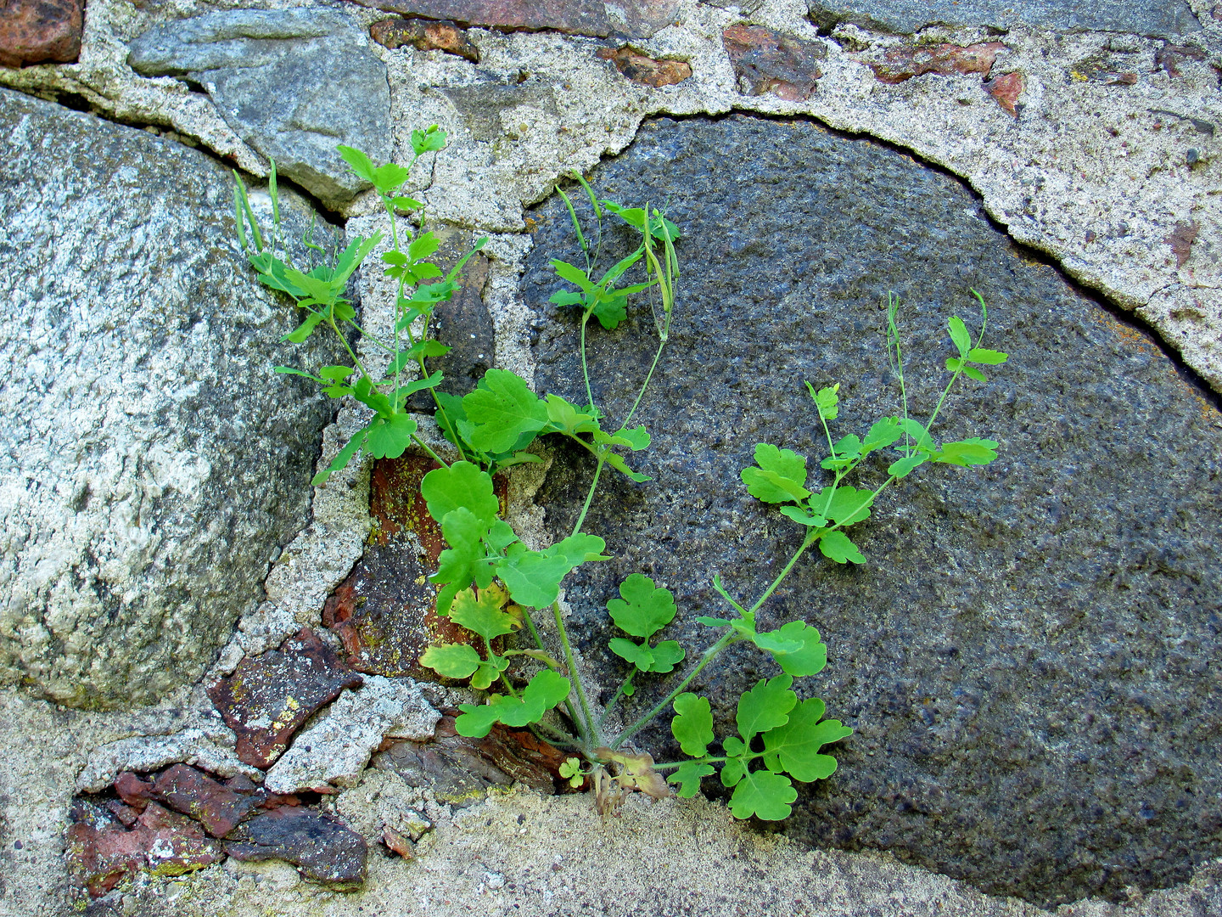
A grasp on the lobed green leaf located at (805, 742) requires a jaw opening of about 3.9 cm.
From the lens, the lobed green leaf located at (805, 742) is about 52.1 cm away.
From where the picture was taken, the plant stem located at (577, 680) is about 53.5 cm away.
